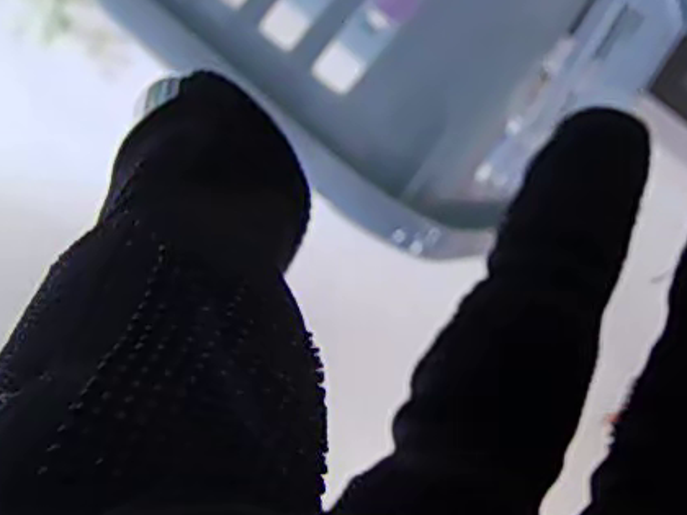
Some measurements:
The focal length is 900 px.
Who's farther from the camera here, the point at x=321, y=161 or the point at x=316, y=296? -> point at x=316, y=296
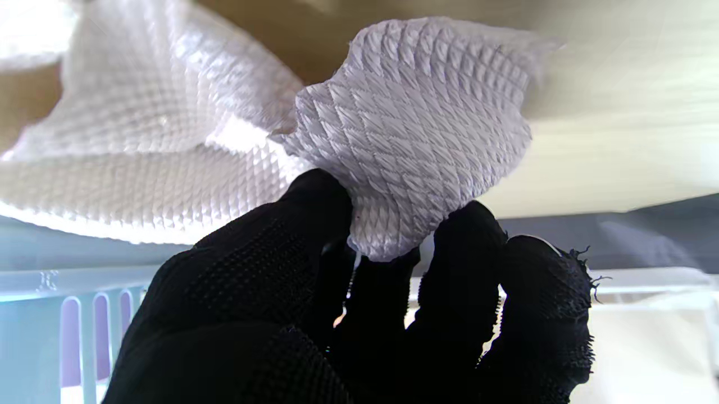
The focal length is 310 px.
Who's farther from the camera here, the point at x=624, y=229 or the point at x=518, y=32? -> point at x=624, y=229
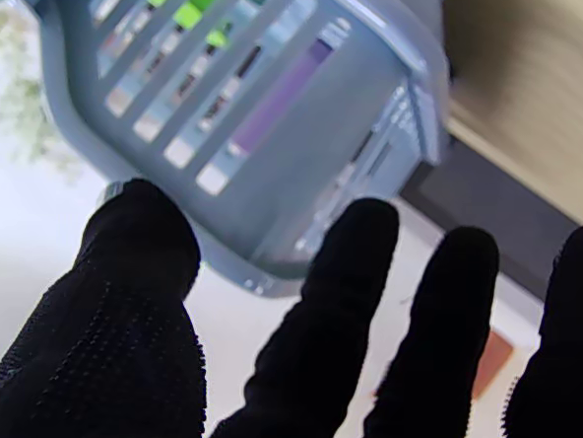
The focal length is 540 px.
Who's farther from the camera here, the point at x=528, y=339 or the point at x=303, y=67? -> point at x=528, y=339
